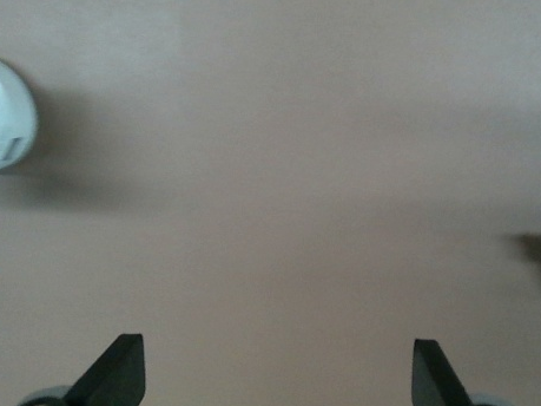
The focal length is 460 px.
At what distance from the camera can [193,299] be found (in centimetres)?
50.0

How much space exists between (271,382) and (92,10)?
42.6 cm

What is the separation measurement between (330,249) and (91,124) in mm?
271

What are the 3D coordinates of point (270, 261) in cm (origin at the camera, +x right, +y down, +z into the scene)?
(0.1, 6.1, 48.3)

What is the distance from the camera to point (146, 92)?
45.1 cm

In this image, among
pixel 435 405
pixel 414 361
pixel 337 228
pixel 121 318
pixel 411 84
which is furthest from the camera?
pixel 121 318

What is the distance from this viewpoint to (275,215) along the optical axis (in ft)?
1.545

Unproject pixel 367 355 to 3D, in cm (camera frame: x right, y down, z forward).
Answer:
(10.7, 16.9, 50.1)

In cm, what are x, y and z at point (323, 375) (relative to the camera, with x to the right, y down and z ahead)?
(6.0, 19.3, 51.1)

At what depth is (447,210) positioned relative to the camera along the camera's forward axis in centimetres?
45.5

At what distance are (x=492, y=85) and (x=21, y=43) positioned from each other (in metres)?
0.452

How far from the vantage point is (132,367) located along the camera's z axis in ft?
0.483

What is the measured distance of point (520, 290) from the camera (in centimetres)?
47.0

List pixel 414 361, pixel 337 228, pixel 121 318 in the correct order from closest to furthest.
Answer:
pixel 414 361, pixel 337 228, pixel 121 318

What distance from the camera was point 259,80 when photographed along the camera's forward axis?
0.439m

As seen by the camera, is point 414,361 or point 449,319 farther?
point 449,319

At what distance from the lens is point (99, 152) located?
0.470m

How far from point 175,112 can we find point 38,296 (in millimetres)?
253

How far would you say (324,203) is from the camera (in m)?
0.463

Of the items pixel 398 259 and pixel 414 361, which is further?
pixel 398 259

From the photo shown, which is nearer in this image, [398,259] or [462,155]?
[462,155]

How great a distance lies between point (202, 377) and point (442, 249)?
0.983ft

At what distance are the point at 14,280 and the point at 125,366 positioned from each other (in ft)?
1.436
